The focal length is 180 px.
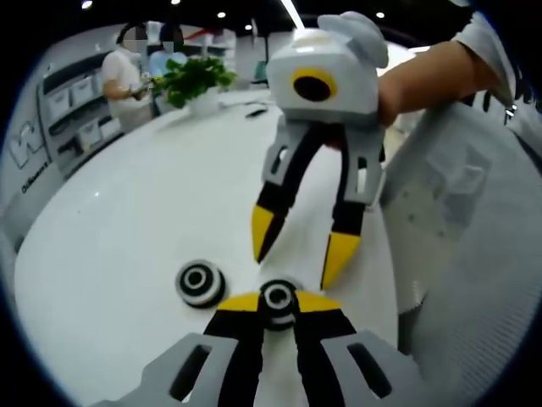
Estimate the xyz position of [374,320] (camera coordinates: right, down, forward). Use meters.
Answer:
(0.083, 0.094, 0.113)

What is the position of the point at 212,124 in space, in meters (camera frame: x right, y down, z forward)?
(-0.216, -0.290, 0.548)

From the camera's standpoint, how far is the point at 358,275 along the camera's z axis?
0.483 feet

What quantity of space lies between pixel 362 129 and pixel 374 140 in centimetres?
1.2

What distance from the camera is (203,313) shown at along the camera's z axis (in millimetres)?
124

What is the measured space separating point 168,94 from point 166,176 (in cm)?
53.4

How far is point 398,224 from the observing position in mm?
1109

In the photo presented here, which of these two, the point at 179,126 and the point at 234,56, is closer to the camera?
the point at 179,126

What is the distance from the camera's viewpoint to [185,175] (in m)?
0.287

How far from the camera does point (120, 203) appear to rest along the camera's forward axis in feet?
0.787

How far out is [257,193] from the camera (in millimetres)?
240

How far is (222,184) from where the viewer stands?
0.261 metres

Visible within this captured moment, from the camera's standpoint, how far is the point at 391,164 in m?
0.233

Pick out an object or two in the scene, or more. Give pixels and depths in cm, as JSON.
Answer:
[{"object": "wheel", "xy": [279, 297], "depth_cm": 12.3}, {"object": "plant", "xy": [193, 78], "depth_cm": 52.0}]

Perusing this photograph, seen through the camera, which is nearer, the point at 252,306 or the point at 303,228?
the point at 252,306

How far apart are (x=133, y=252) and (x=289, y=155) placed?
0.210 metres

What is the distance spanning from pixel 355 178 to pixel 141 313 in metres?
0.218

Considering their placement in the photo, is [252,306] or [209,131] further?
[209,131]
